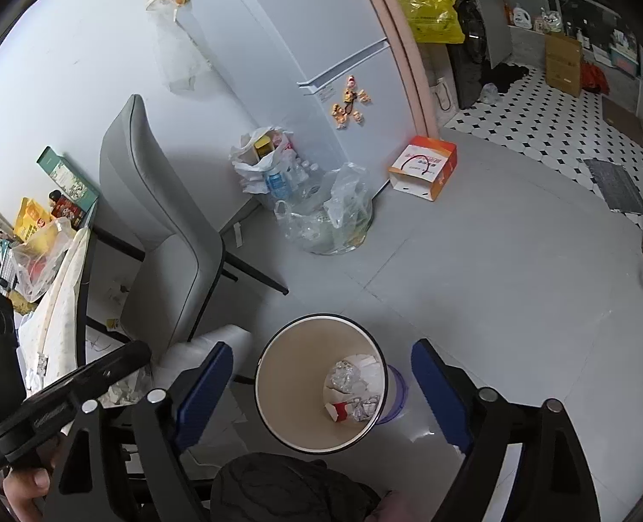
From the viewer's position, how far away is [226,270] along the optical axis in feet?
4.069

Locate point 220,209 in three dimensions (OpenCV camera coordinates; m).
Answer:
(-0.513, -0.264, 1.249)

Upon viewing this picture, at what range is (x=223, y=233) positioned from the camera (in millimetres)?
1336

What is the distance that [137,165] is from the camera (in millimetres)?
439

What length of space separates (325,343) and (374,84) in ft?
2.832

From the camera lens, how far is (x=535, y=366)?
529 millimetres

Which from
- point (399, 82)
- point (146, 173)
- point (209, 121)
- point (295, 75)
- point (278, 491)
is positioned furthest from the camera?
point (209, 121)

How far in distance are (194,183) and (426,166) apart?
1.017 m

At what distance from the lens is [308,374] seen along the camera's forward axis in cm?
55.4

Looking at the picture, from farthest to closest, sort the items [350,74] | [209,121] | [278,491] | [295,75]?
[209,121]
[350,74]
[295,75]
[278,491]

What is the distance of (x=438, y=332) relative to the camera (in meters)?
0.725

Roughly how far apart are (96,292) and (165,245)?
24.25 inches

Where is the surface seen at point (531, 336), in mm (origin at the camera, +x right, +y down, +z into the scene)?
(632, 218, 577)

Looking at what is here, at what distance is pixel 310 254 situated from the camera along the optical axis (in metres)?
1.086

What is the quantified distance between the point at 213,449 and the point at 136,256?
2.949ft

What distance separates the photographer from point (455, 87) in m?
1.057

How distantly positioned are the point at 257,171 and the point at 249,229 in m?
0.485

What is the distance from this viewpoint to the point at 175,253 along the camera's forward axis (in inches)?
29.35

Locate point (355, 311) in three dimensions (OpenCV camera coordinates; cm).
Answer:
(11.7, 17.2, 87.8)

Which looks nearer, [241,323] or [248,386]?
[248,386]

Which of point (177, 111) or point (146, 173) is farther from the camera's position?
point (177, 111)

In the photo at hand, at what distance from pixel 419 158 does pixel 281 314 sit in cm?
83.9

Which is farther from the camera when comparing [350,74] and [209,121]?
[209,121]
